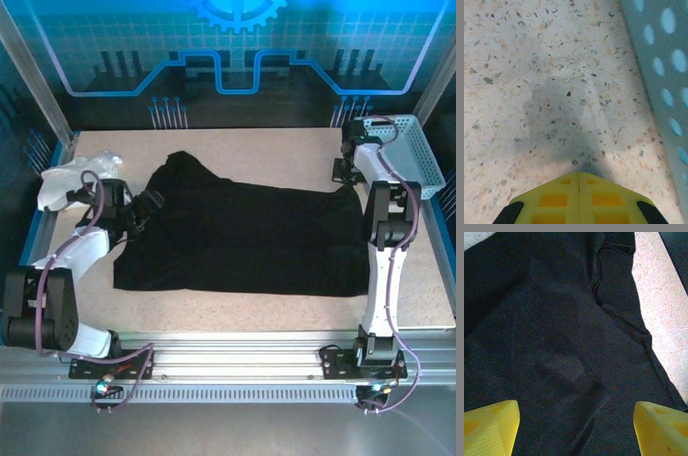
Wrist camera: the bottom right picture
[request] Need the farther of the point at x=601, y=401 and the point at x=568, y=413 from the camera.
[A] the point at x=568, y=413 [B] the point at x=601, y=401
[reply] B
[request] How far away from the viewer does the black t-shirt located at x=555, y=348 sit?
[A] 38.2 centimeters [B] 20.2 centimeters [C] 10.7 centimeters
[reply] B
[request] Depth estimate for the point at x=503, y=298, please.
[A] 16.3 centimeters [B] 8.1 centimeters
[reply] A
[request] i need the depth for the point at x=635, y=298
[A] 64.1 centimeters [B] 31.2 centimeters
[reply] B
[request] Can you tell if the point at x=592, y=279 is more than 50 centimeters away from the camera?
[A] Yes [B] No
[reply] B
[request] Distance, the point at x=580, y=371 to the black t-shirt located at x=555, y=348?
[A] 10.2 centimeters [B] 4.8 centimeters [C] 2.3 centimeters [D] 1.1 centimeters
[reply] B
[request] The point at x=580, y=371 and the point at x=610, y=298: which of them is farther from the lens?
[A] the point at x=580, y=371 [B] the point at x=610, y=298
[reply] B
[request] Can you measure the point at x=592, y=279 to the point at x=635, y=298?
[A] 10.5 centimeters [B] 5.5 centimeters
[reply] A
